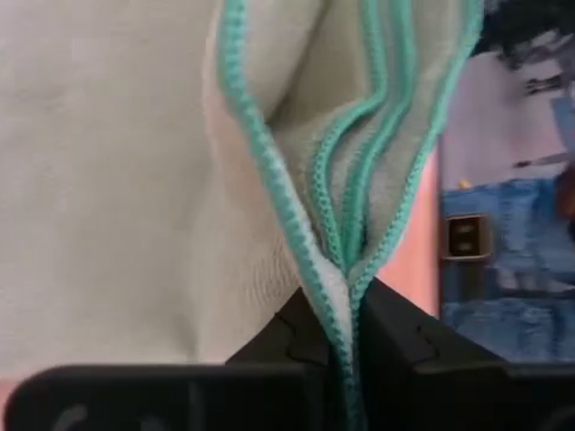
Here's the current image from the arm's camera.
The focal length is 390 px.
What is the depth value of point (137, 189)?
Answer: Maybe 0.171 m.
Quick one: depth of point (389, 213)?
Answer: Roughly 0.088 m.
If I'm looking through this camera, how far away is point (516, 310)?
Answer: It's 0.664 m away.
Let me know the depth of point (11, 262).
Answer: Its depth is about 0.147 m.
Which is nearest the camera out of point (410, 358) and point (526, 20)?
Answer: Point (410, 358) is closer.
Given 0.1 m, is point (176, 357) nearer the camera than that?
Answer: No.
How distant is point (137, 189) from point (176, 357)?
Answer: My estimate is 0.075 m.
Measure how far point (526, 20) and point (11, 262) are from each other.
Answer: Somewhere around 0.799 m.
